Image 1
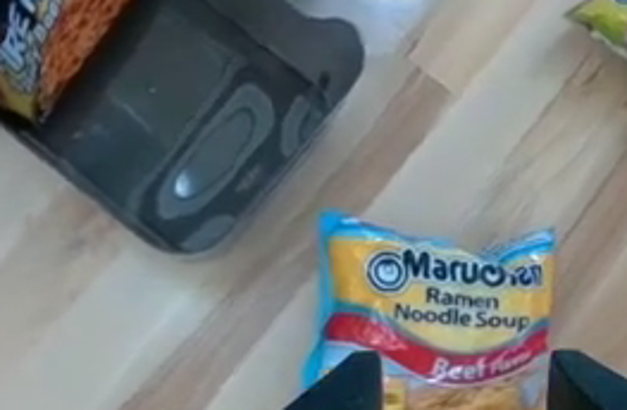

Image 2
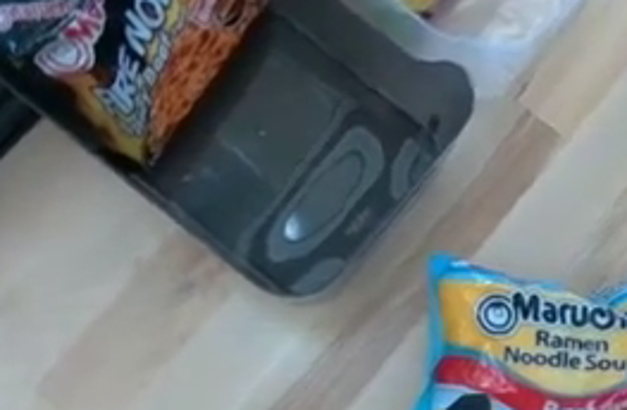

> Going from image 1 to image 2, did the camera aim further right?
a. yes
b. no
b
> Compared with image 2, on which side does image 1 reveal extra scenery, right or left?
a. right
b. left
a
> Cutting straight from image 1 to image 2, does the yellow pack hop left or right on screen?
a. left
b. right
b
